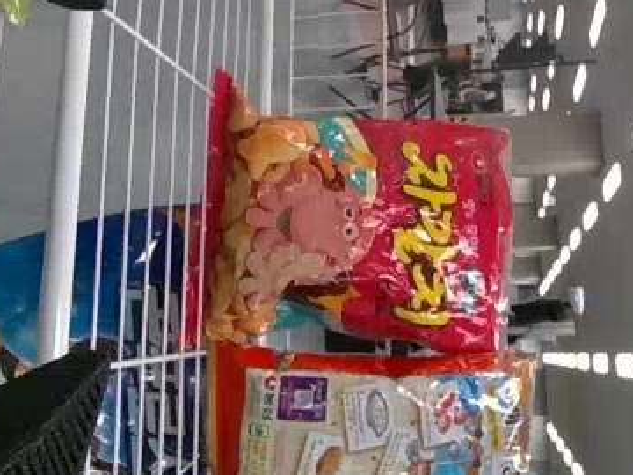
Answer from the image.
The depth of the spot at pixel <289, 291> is 437mm.
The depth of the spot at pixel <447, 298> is 465mm.
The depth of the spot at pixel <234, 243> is 432mm.
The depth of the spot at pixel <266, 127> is 440mm.
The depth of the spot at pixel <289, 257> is 429mm.
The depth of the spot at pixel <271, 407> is 430mm.
